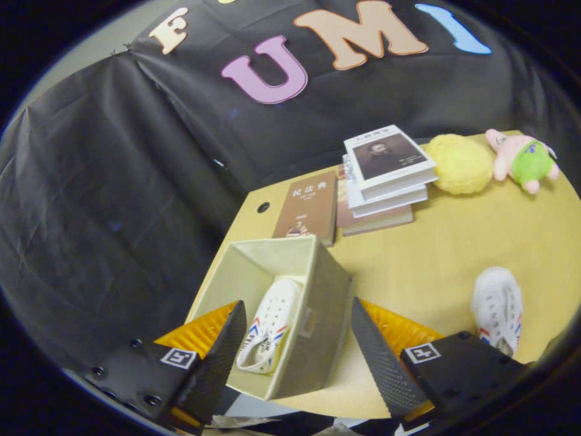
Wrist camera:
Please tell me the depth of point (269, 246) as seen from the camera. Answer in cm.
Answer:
About 35.8 cm.
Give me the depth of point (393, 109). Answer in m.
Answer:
Estimated at 0.587 m.
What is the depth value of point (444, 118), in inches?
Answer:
Depth: 20.3 in.
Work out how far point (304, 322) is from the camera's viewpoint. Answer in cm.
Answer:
I'd estimate 22.4 cm.
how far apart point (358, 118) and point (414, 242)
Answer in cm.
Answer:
It comes to 56.2 cm.
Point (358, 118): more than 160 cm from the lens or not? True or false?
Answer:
false
